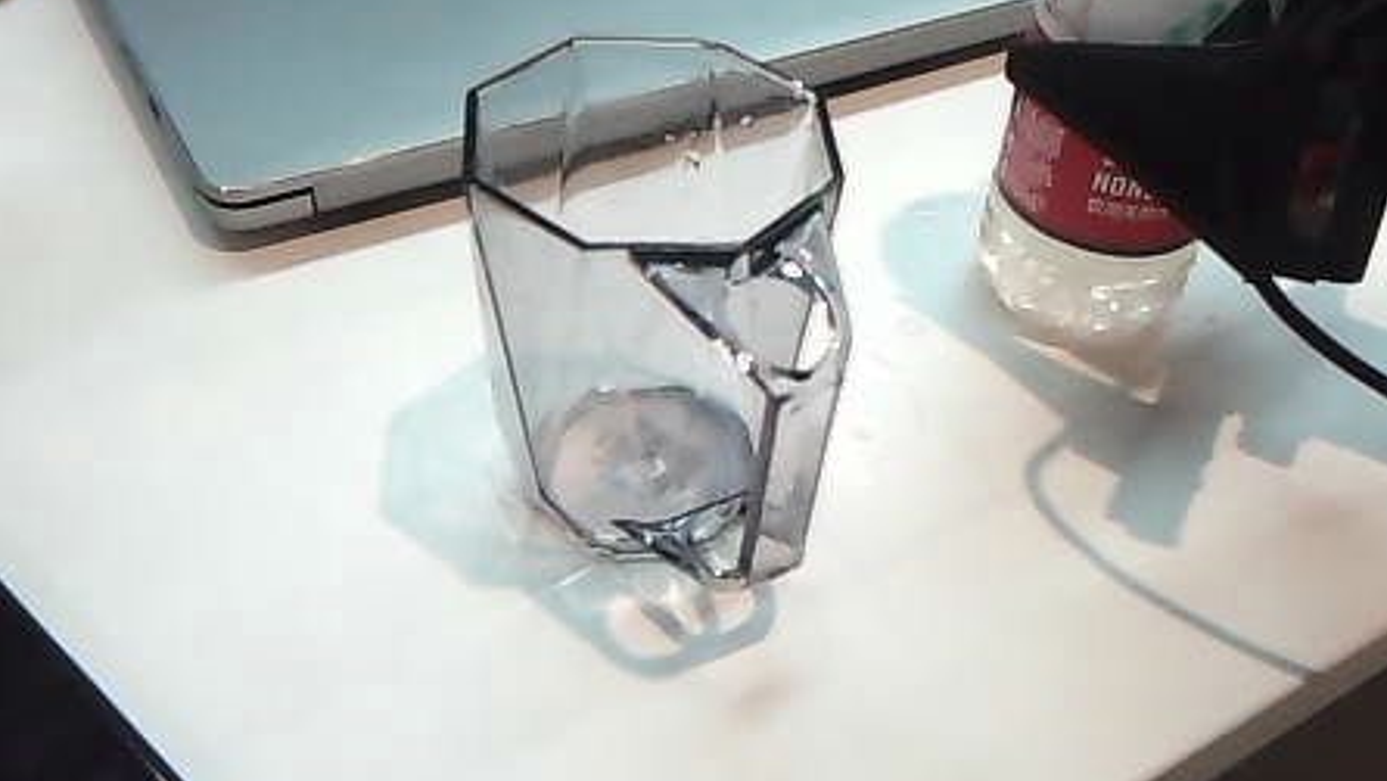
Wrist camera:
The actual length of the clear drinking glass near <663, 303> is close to 11.7 cm.
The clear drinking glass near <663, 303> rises 10.5 cm from the work surface.
